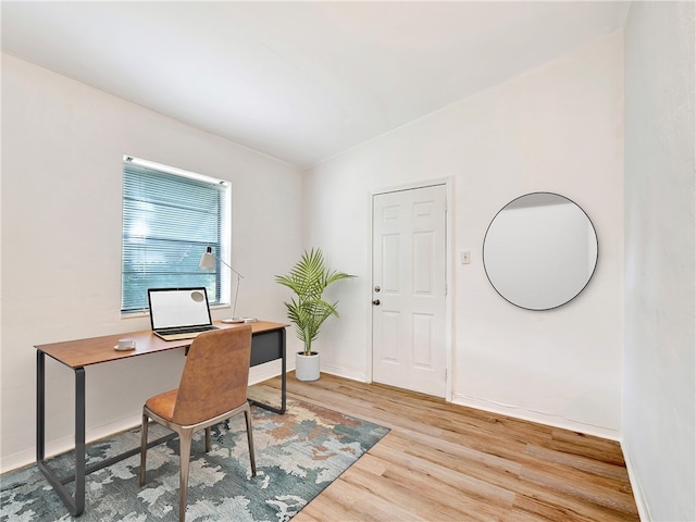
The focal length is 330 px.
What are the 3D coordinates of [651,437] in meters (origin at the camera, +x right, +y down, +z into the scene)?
(1.41, 0.82, 1.51)

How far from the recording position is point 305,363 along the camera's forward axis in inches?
141

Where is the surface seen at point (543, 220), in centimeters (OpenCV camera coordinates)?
(158, -33, 263)

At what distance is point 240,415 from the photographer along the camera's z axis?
274 centimetres

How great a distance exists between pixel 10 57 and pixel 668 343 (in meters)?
3.75

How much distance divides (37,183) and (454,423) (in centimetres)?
342

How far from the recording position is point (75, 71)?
2164mm

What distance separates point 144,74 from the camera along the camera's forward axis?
224 cm

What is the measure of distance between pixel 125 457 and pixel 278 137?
290 cm

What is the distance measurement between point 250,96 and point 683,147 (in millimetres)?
2618

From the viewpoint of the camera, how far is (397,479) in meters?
1.92

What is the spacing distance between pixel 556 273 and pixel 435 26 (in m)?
1.99

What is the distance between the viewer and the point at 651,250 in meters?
1.56

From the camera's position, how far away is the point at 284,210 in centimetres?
394

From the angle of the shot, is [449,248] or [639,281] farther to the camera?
[449,248]

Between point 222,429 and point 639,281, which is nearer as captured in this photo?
point 639,281

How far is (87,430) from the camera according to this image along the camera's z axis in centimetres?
231

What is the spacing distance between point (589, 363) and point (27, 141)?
4.15 meters

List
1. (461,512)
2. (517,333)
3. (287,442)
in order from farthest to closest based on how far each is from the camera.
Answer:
(517,333)
(287,442)
(461,512)

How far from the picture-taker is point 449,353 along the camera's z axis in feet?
10.0

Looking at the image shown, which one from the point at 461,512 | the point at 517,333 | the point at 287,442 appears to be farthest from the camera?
the point at 517,333

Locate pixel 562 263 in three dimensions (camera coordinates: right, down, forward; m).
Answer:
(1.68, 0.02, 2.55)
